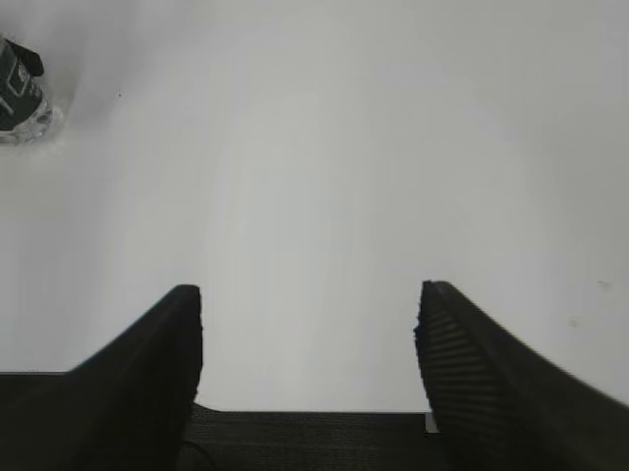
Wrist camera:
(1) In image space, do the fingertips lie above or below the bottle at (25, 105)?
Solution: below
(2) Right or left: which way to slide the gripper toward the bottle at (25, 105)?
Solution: left
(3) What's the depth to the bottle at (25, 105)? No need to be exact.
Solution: around 15 inches
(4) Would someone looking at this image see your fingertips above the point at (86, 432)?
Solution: yes
